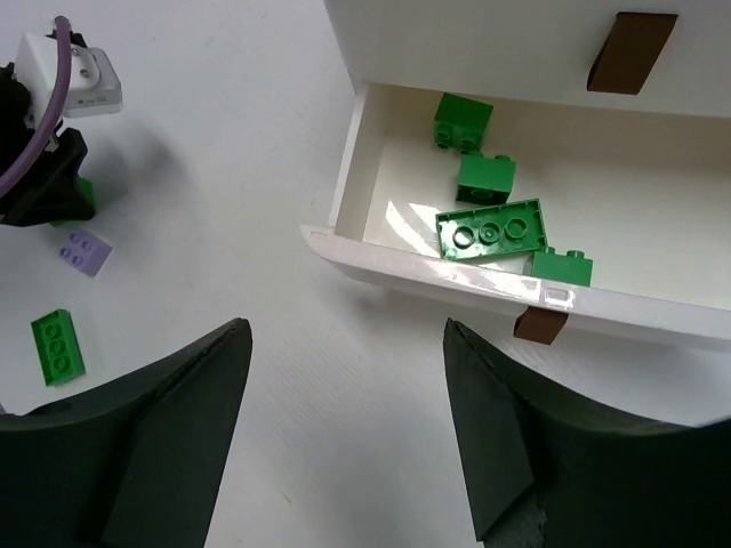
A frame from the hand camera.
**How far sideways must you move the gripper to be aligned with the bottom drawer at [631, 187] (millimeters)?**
About 172 mm to the right.

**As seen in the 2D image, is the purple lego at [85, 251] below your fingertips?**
Nope.

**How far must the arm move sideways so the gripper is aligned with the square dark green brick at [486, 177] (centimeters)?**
Something like 7.6 cm to the right.

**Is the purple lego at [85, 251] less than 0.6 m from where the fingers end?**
yep

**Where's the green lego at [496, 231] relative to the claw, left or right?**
Right, I think.

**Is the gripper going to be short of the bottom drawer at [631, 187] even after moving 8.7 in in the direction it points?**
nope

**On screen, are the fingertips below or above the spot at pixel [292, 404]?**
The fingertips appear above the spot at pixel [292, 404] in the photo.

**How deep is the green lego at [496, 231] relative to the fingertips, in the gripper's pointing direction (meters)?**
0.119 m along the approach axis.

